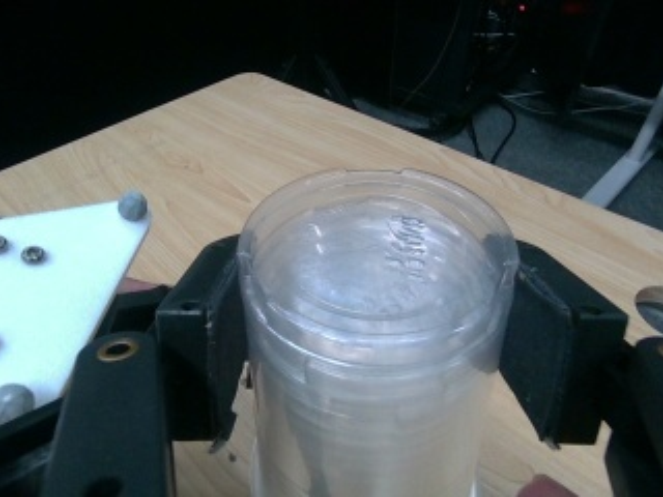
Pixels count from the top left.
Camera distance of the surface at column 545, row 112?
About 176.3 centimetres
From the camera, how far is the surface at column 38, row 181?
About 43.4 centimetres
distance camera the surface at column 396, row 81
About 154.9 centimetres
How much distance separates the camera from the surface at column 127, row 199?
About 10.2 centimetres
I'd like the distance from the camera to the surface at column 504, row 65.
About 170.6 centimetres
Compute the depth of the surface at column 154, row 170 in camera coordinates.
About 44.4 centimetres
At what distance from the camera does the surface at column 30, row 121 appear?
About 88.2 centimetres
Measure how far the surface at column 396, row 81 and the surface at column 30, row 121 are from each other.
About 110.9 centimetres
